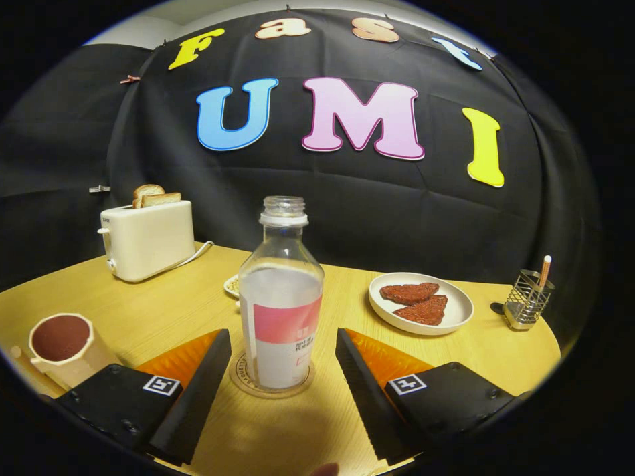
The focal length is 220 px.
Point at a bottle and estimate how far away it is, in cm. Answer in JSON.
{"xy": [280, 277], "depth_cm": 12.4}
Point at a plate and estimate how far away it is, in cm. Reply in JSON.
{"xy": [458, 306], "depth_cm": 29.1}
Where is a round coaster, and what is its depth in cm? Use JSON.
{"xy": [244, 383], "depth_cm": 15.8}
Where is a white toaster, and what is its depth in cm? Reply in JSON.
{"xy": [149, 241], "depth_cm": 40.8}
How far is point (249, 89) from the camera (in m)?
0.559
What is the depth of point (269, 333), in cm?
13.1
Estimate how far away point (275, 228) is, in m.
0.129
